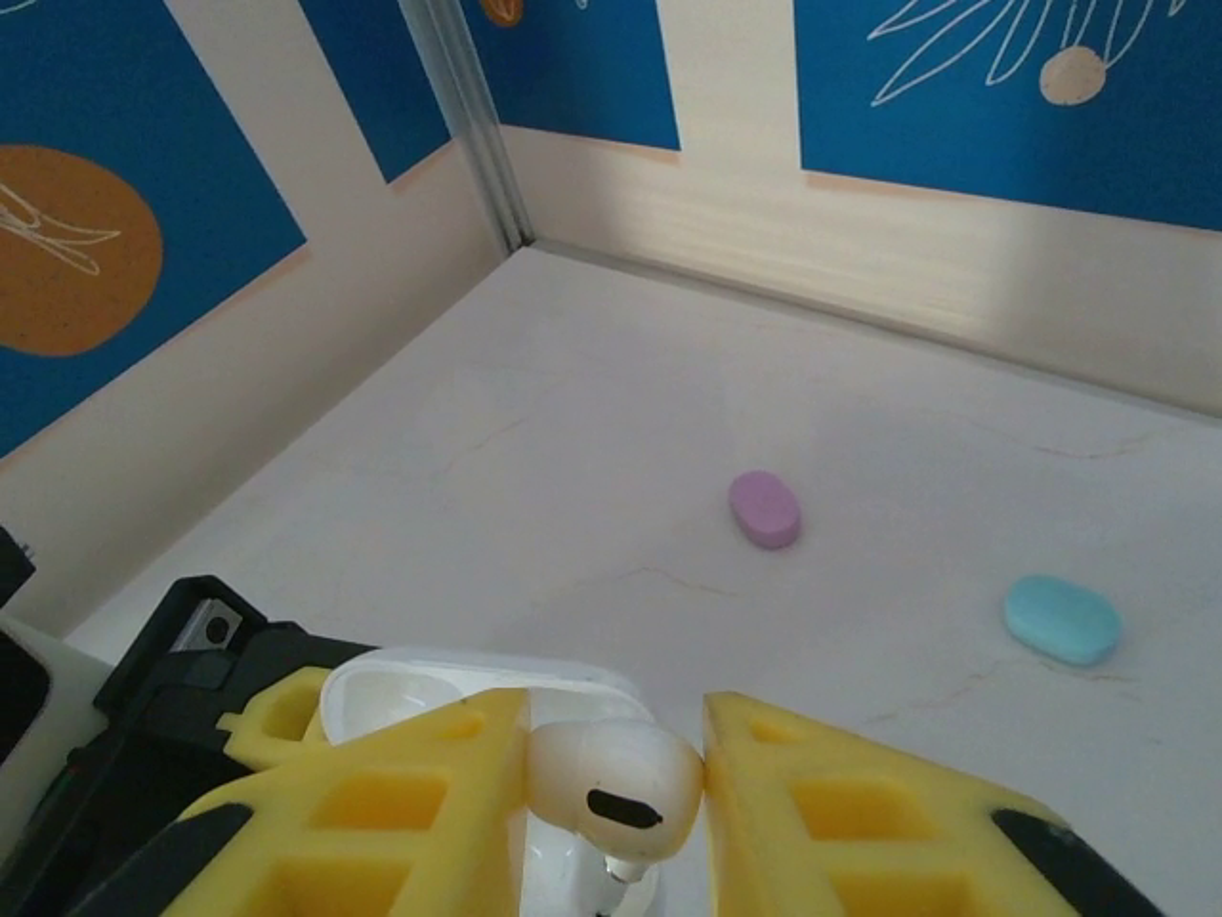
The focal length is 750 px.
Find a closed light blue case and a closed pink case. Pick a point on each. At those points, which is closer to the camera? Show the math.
Closed light blue case: pixel (1060, 619), depth ≈ 42.9 cm
Closed pink case: pixel (762, 511), depth ≈ 53.1 cm
Compare the depths: 42.9 < 53.1
Closer to the camera: closed light blue case
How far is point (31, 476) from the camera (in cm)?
63.3
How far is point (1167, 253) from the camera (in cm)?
48.9
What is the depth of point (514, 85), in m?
0.776
